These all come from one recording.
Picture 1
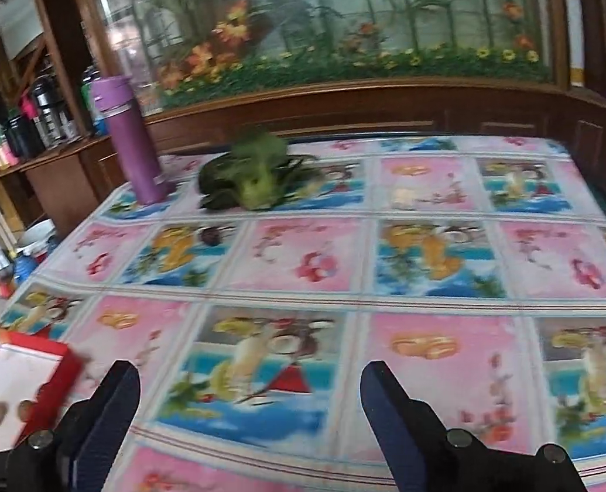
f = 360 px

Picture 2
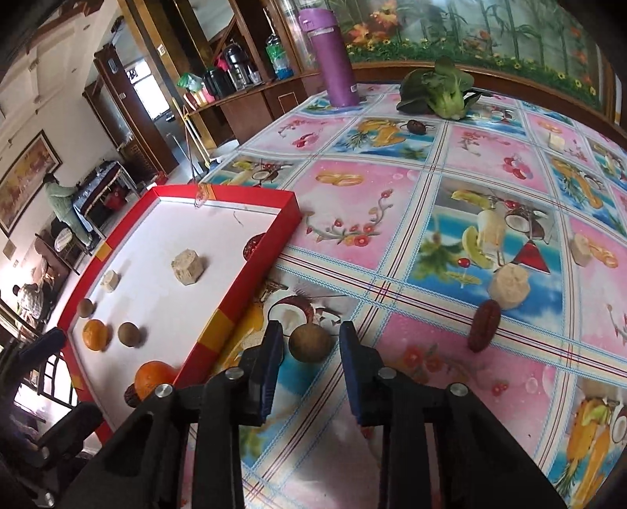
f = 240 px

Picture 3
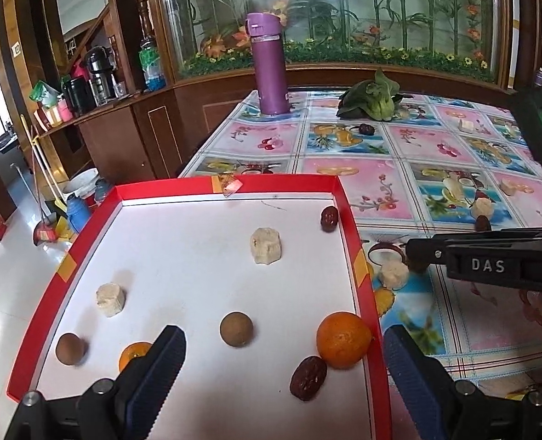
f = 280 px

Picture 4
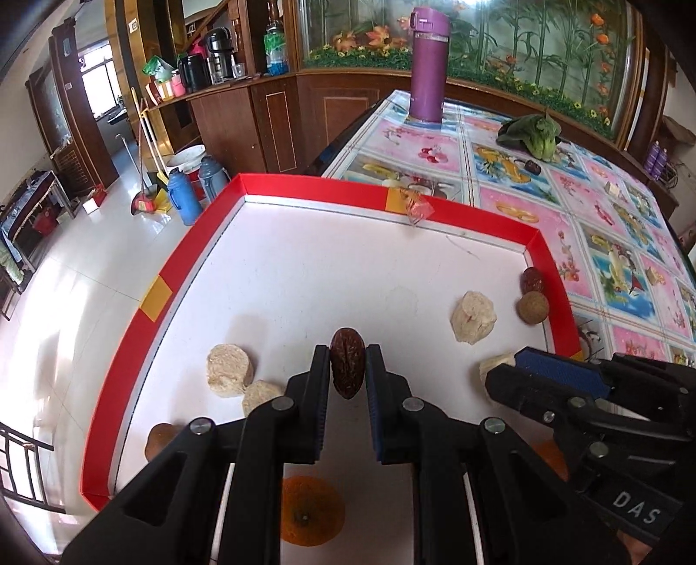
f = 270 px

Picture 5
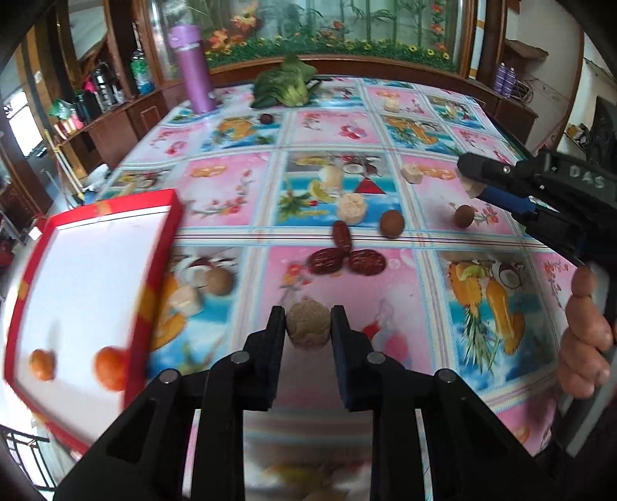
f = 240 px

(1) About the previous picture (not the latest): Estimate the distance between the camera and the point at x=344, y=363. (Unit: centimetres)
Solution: 11.4
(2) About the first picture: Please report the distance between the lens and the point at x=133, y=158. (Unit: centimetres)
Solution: 51.0
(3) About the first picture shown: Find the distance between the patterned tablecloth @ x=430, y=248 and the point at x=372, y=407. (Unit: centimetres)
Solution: 27.5
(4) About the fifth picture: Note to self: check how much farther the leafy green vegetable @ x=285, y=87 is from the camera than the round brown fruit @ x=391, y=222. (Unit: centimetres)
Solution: 15.7
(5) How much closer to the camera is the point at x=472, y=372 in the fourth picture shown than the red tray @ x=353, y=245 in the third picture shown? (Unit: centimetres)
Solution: 8.6
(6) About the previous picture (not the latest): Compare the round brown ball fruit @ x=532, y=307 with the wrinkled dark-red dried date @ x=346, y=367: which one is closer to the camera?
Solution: wrinkled dark-red dried date
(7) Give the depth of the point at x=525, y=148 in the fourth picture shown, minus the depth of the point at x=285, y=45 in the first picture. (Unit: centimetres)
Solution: -87.0
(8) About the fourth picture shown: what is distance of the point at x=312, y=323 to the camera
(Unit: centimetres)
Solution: 15.1
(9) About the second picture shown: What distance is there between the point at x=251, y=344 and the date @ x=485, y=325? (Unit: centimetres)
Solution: 14.4
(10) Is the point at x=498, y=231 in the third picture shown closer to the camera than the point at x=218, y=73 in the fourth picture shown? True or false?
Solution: true
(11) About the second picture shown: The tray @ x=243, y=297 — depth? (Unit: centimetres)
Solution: 16.2
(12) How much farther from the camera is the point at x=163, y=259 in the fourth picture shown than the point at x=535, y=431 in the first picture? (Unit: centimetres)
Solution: 108.6
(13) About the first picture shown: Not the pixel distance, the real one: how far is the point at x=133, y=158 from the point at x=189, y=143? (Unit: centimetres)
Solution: 92.7
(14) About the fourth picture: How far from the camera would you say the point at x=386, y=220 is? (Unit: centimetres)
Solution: 20.7
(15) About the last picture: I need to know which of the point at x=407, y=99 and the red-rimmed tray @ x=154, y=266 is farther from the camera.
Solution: point at x=407, y=99
